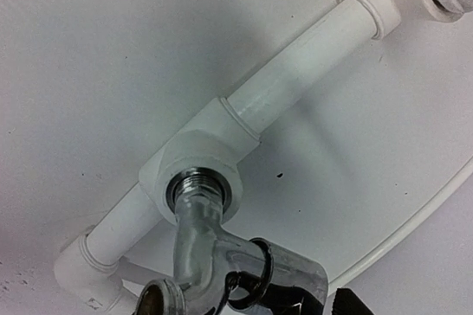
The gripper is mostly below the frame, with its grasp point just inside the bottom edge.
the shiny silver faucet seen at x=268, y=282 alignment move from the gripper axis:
0.003 m to the right / 0.012 m up
